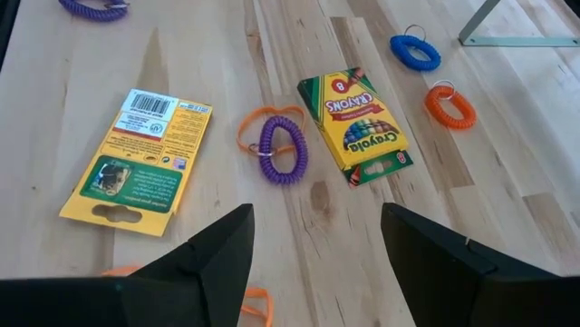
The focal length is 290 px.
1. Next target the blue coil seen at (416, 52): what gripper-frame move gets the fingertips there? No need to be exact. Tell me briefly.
It needs 5 inches to the right, 2 inches up and 11 inches forward.
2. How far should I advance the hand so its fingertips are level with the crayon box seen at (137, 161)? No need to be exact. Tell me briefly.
About 4 inches, forward only.
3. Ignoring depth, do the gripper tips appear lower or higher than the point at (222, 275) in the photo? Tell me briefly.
In the photo, the gripper tips appear higher than the point at (222, 275).
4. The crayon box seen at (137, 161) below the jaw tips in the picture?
No.
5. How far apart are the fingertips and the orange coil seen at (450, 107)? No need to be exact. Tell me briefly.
Estimated at 11 inches.
